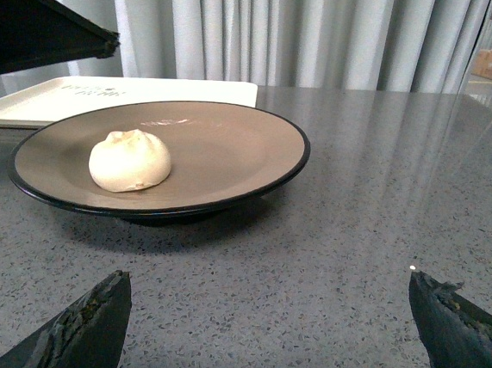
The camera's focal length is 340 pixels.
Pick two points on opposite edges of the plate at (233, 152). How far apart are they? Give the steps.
Real size ~ 20.0 cm
Edges: (8, 170), (309, 151)
Size in the image = sqrt((309 - 8)**2 + (170 - 151)**2) = 302 px
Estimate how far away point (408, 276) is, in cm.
20.8
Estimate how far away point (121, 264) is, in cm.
21.3
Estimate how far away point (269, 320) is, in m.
0.177
